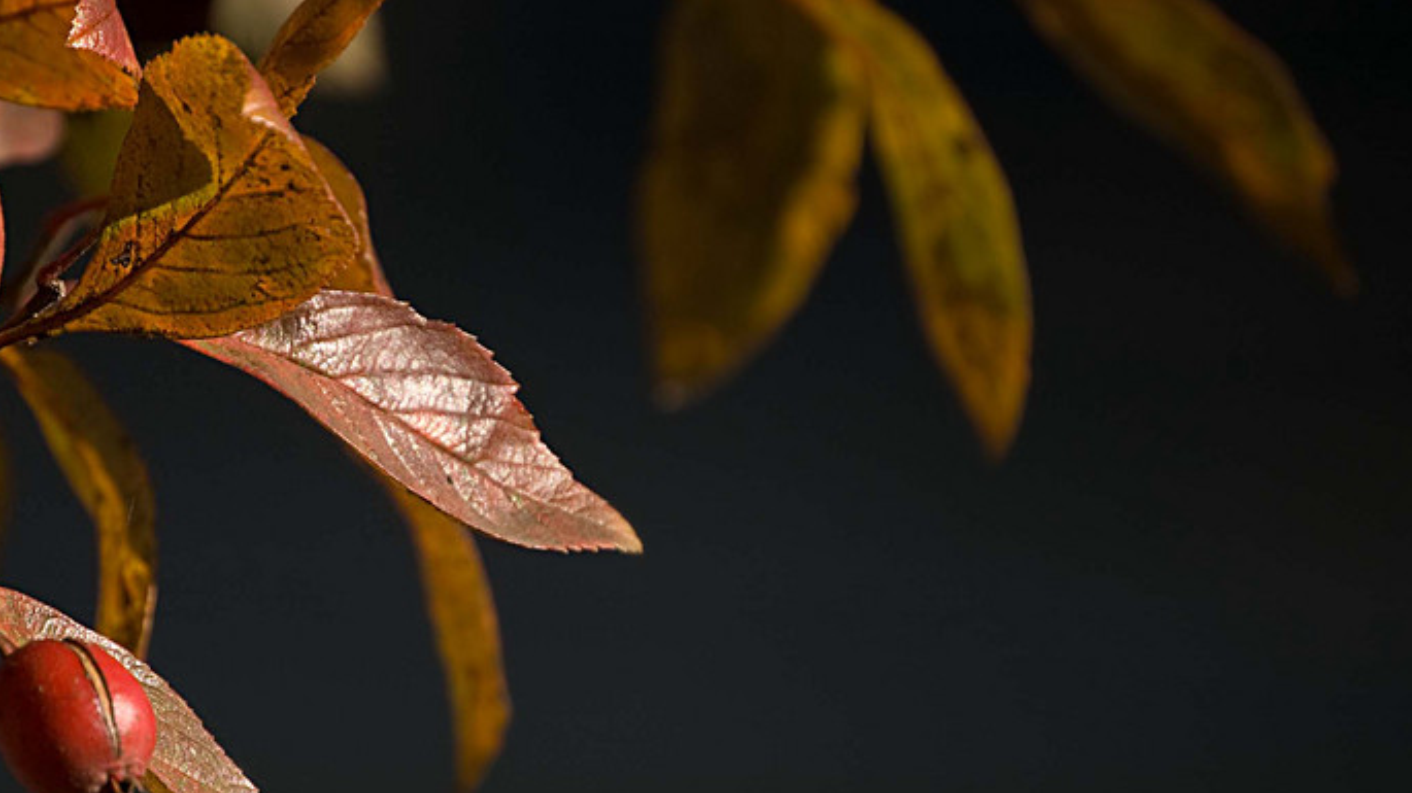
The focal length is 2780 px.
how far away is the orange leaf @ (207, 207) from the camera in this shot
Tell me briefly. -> Maybe 217 millimeters.
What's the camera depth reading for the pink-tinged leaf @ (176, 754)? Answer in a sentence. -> I'd estimate 233 millimeters.
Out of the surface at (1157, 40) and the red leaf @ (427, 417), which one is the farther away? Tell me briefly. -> The surface at (1157, 40), I'd say.
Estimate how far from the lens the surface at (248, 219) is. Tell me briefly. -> Roughly 217 millimeters from the viewpoint.
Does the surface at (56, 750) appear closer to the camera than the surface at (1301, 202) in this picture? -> yes
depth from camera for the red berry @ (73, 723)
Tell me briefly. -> Depth: 223 millimeters.
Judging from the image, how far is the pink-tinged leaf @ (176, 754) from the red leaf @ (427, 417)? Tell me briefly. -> About 35 millimeters.
